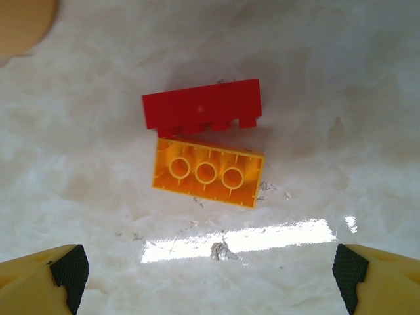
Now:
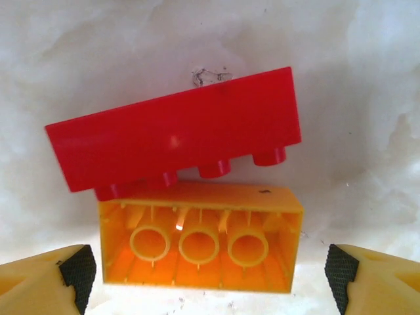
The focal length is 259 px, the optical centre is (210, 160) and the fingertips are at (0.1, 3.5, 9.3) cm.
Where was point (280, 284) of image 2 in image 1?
[249, 201]
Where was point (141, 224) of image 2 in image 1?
[177, 156]
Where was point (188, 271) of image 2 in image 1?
[199, 188]
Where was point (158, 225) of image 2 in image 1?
[186, 157]
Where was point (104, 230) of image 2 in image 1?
[157, 155]
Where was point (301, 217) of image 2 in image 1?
[262, 162]
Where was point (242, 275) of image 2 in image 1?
[228, 194]
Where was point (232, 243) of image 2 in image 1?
[224, 172]
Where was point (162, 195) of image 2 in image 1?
[191, 141]
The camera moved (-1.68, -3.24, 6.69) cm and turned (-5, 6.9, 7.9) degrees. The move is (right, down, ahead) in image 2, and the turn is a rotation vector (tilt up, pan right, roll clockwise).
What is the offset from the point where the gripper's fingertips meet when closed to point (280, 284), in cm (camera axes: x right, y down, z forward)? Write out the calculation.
Same point in image 1: (249, 201)
Lens distortion: small
Corrected for the turn = (249, 201) rotated by (5, -6.9, -7.9) degrees = (221, 174)
Parallax in y = 174 - 284 = -110 px
Pixels from centre = 174 - 160 = 14 px
Depth = (focal length × move down - pixels from centre × move ahead) / parallax = (259 × (-3.24) - 14 × 6.69) / (-110) = (-839.16 - 93.66) / (-110) = -932.82 / (-110) = 8.5 cm
Right of the camera = (x - centre x) × depth / focal length = (280 - 210) × 8.5 / 259 = 2.3 cm
Down from the camera = (y - centre y) × depth / focal length = (284 - 160) × 8.5 / 259 = 4.1 cm
Offset = (right, down, depth) - fingertips = (2.3, 4.1, 8.5) - (0.1, 3.5, 9.3) = (2.2, 0.6, -0.8) cm
Would the fingertips close on that exact spot? maybe
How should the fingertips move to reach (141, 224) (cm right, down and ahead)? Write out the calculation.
Same point in image 1: (177, 156)
Lens distortion: small
Corrected for the turn = (177, 156) rotated by (5, -6.9, -7.9) degrees = (143, 140)
Parallax in y = 140 - 224 = -84 px
Pixels from centre = 140 - 160 = -20 px
Depth = (focal length × move down - pixels from centre × move ahead) / parallax = (259 × (-3.24) - (-20) × 6.69) / (-84) = (-839.16 - (-133.8)) / (-84) = -705.36 / (-84) = 8.4 cm
Right of the camera = (x - centre x) × depth / focal length = (141 - 210) × 8.4 / 259 = -2.2 cm
Down from the camera = (y - centre y) × depth / focal length = (224 - 160) × 8.4 / 259 = 2.1 cm
Offset = (right, down, depth) - fingertips = (-2.2, 2.1, 8.4) - (0.1, 3.5, 9.3) = (-2.3, -1.4, -0.9) cm
Would the fingertips close on that exact spot? maybe
